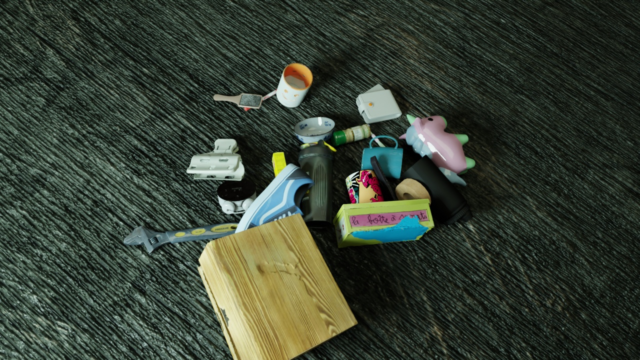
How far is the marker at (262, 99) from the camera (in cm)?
130.1
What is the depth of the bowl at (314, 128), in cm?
124.0
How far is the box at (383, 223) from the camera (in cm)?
112.2
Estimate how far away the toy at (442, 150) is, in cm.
125.7
